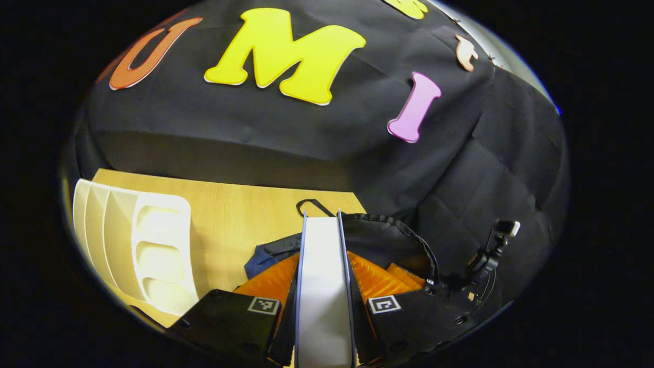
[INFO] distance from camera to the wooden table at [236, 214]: 43 centimetres
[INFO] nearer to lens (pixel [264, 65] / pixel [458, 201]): Pixel [264, 65]
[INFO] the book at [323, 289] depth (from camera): 9 centimetres
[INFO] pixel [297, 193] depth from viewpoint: 62 centimetres
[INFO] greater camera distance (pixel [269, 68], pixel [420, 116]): Pixel [420, 116]
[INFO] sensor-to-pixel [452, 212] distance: 63 centimetres
